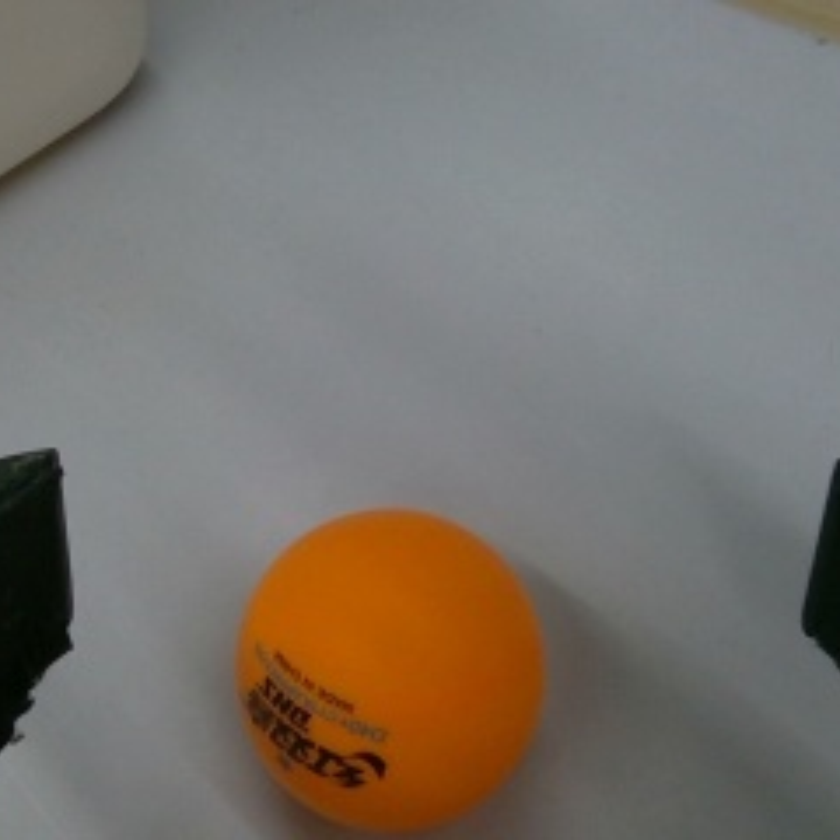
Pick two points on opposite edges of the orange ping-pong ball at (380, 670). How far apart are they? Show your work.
Actual size ≈ 3.8 cm
Endpoints: (236, 670), (544, 670)
Apparent size = 544 - 236 = 308 px
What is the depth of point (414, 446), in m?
0.141
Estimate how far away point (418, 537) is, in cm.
9.5
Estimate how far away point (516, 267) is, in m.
0.164
